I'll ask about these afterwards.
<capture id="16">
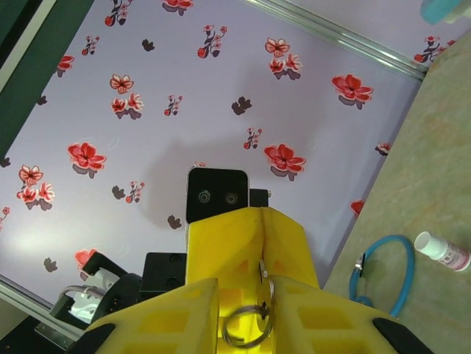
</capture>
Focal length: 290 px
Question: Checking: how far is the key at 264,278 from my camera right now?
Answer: Approx. 8.8 cm

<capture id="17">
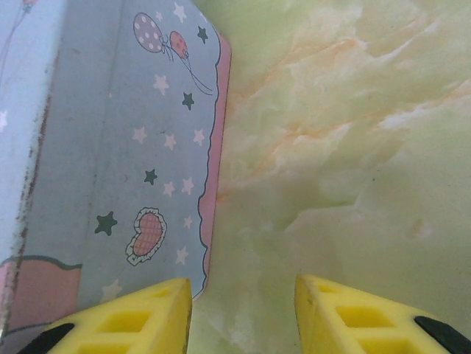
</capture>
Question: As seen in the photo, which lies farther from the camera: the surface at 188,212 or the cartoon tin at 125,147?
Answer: The surface at 188,212

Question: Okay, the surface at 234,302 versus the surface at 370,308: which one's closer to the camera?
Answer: The surface at 370,308

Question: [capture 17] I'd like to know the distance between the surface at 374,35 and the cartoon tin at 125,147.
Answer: Approx. 9.5 cm

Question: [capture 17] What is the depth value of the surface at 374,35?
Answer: Approx. 10.3 cm

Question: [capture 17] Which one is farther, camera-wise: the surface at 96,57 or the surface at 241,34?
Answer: The surface at 241,34

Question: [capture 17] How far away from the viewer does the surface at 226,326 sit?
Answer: Approx. 11.3 cm

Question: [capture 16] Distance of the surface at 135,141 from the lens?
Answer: Approx. 80.6 cm

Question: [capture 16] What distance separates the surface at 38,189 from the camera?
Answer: Approx. 79.8 cm

